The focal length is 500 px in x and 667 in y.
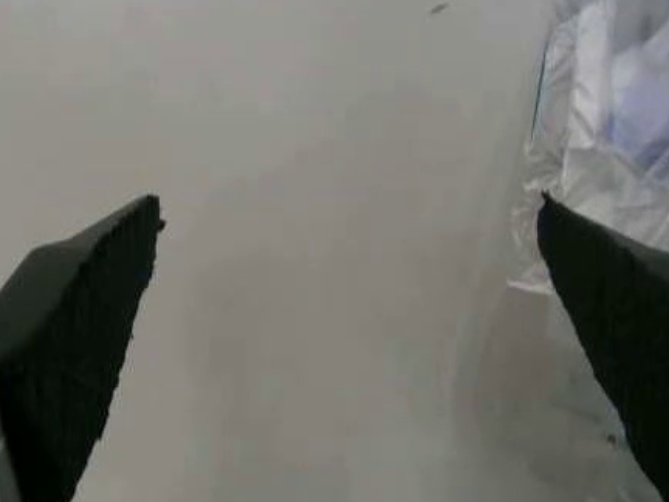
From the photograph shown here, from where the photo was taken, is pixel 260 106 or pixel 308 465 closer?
pixel 260 106

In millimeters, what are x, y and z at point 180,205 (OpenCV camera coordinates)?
(-118, -26, 378)

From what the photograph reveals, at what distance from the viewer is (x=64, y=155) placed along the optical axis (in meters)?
0.354

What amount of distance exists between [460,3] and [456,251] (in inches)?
5.80

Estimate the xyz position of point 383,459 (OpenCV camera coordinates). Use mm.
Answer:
(45, 147, 486)

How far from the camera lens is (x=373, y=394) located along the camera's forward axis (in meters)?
0.459

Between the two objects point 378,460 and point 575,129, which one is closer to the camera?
point 575,129

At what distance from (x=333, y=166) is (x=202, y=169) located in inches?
3.92

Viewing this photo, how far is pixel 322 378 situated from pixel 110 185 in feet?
0.705

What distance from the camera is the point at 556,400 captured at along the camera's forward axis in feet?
1.264

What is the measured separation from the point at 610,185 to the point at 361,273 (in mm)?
187

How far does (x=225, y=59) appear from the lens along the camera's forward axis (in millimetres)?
346

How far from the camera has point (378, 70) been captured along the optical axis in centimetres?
36.3

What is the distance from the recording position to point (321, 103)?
0.366m

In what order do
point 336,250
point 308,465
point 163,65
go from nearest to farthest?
point 163,65 → point 336,250 → point 308,465

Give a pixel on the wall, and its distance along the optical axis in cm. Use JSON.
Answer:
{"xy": [200, 75], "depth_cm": 34.8}

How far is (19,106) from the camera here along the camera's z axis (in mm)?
338

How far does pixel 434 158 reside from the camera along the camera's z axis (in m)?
0.391
